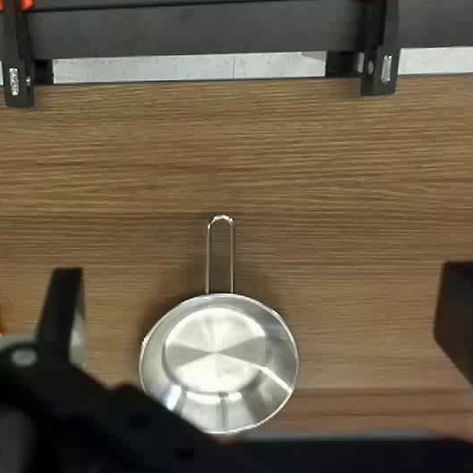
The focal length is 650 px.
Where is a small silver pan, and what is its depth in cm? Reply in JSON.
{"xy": [220, 348], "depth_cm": 57.1}
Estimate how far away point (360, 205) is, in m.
0.539
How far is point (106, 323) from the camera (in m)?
0.581
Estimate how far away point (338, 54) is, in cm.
50.7
